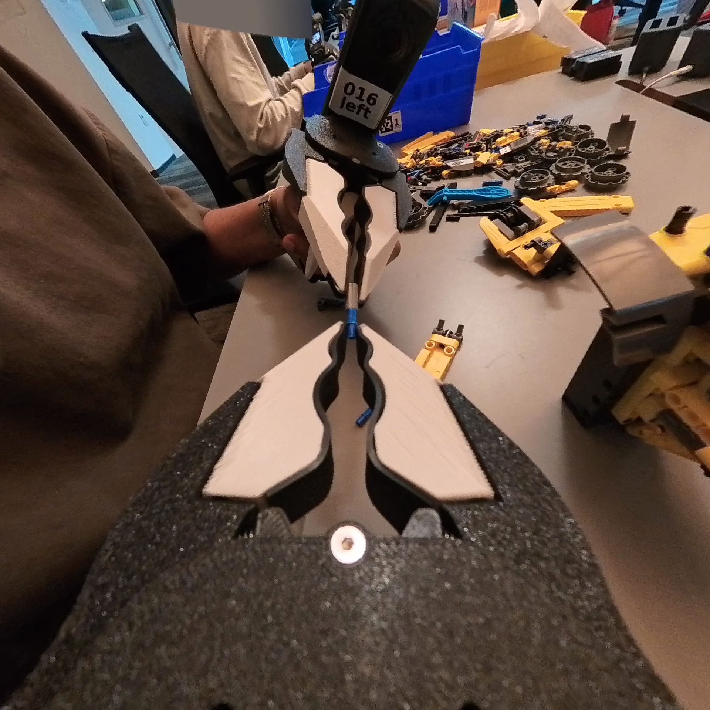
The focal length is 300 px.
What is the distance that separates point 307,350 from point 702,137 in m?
0.538

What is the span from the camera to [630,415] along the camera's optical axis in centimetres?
15.8

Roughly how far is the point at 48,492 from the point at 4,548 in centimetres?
3.2

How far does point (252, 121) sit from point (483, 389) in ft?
3.207

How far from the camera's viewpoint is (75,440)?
0.203 metres

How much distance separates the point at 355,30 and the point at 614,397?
0.253 metres

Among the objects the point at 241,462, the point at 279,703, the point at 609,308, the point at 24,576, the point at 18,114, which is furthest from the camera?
the point at 18,114

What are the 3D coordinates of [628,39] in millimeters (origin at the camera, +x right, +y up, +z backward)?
(2371, 2729, -2579)

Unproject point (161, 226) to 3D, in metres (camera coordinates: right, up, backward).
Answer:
(-0.211, 0.140, -0.324)

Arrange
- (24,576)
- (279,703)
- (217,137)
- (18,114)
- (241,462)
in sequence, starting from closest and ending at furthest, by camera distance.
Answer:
1. (279,703)
2. (241,462)
3. (24,576)
4. (18,114)
5. (217,137)

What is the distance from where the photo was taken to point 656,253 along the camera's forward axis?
0.098m

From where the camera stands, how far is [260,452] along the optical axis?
0.073 meters

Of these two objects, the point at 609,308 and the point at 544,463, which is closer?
the point at 609,308

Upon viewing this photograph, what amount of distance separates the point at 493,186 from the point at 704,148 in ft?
0.715

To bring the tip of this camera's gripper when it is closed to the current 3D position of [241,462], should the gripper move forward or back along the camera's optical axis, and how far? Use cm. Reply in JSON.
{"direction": "back", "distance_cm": 8.2}

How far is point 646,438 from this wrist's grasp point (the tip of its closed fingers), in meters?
0.170

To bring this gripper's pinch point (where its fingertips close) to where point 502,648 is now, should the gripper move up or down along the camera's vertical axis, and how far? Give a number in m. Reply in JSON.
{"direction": "down", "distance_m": 0.055}

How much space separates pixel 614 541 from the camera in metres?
0.152

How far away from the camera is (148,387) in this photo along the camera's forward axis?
0.270 meters

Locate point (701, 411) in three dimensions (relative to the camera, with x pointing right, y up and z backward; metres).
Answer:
(0.133, -0.021, -0.114)

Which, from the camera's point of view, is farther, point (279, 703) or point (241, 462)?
point (241, 462)

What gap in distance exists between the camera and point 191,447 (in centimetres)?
7.4

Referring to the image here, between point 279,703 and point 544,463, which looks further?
point 544,463

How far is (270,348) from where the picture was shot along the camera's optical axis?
0.292 meters

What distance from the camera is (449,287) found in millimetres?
289

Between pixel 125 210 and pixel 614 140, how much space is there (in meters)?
0.540

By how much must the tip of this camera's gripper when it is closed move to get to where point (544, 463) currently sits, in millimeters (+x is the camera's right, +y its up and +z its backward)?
(115, -80, -27)
